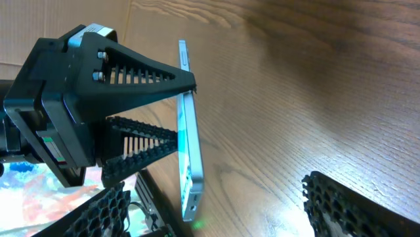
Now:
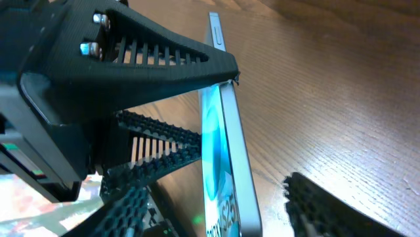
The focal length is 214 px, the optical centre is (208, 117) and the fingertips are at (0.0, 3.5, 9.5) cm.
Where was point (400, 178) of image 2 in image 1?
[369, 181]
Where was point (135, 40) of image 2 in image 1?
[125, 66]
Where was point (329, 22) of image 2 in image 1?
[306, 40]
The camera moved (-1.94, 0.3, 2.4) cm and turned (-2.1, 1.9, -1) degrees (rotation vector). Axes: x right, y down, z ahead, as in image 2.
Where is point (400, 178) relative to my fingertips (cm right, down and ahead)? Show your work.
In image 1: (369, 181)
Lens distortion: small
Without the rotation = (369, 181) rotated by (2.1, -1.9, 1) degrees = (356, 174)
Disparity in x = 356 - 400 = -44 px
Pixels from centre = 356 - 208 = 148 px
Depth = (focal length × move right - pixels from centre × move ahead) / disparity = (214 × (-1.94) - 148 × 2.4) / (-44) = (-415.16 - 355.2) / (-44) = -770.36 / (-44) = 17.5 cm
Right of the camera ≈ 16.0 cm
Down from the camera ≈ 5.1 cm
From the fingertips = (right, down, depth) - fingertips = (16.0, 5.1, 17.5) - (0.0, 3.5, 9.5) = (16.0, 1.6, 8.0) cm
Between the fingers? no
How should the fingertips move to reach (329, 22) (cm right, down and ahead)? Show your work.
In image 1: (306, 40)
Lens distortion: small
Without the rotation = (306, 40) rotated by (2.1, -1.9, 1) degrees = (300, 34)
Disparity in x = 300 - 329 = -29 px
Pixels from centre = 300 - 208 = 92 px
Depth = (focal length × move right - pixels from centre × move ahead) / disparity = (214 × (-1.94) - 92 × 2.4) / (-29) = (-415.16 - 220.8) / (-29) = -635.96 / (-29) = 21.9 cm
Right of the camera ≈ 12.6 cm
Down from the camera ≈ -9.9 cm
From the fingertips = (right, down, depth) - fingertips = (12.6, -9.9, 21.9) - (0.0, 3.5, 9.5) = (12.6, -13.4, 12.4) cm
Between the fingers? no
